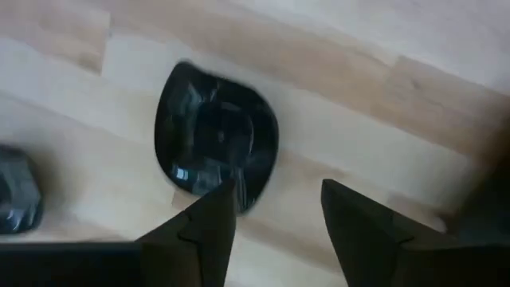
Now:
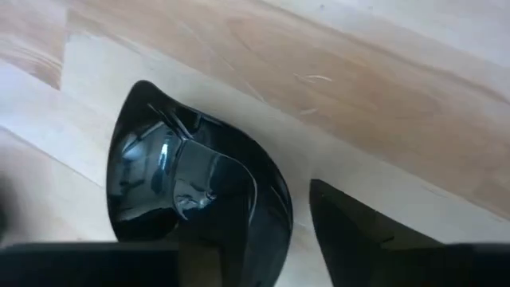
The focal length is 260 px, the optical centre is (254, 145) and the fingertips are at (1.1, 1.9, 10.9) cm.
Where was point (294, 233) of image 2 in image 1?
[279, 155]
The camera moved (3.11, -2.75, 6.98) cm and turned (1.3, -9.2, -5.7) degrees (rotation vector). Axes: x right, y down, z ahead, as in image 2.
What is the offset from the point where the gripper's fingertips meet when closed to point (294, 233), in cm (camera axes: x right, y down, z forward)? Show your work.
Match in image 1: (279, 155)
Lens distortion: small
With the camera's turn undone = (279, 155) rotated by (-1.3, 9.2, 5.7) degrees = (321, 166)
Parallax in y = 166 - 233 = -67 px
Pixels from centre = 166 - 145 = 21 px
Depth = (focal length * move down - pixels from centre * move ahead) / parallax = (260 * (-2.75) - 21 * 6.98) / (-67) = (-715 - 146.58) / (-67) = -861.58 / (-67) = 12.9 cm
Right of the camera = (x - centre x) * depth / focal length = (294 - 254) * 12.9 / 260 = 2.0 cm
Down from the camera = (y - centre y) * depth / focal length = (233 - 145) * 12.9 / 260 = 4.4 cm
Offset = (right, down, depth) - fingertips = (2.0, 4.4, 12.9) - (1.1, 1.9, 10.9) = (0.9, 2.5, 2.0) cm
Between the fingers? no
